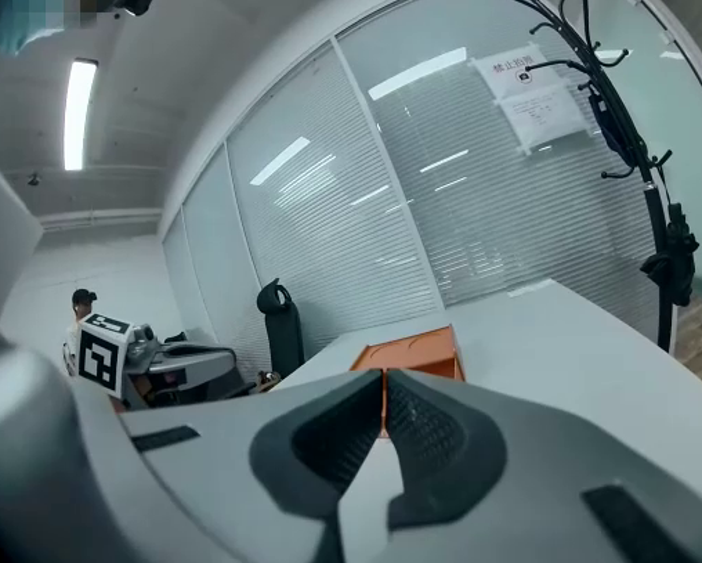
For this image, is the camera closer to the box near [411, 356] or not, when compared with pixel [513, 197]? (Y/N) Y
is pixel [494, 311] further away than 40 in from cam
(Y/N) N
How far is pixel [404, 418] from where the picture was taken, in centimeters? Looks like 8.3 cm.
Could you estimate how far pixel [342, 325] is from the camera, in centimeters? Estimated at 113.0 cm.
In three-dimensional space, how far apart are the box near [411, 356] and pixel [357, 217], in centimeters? roughly 69.5 cm
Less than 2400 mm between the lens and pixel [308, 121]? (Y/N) Y
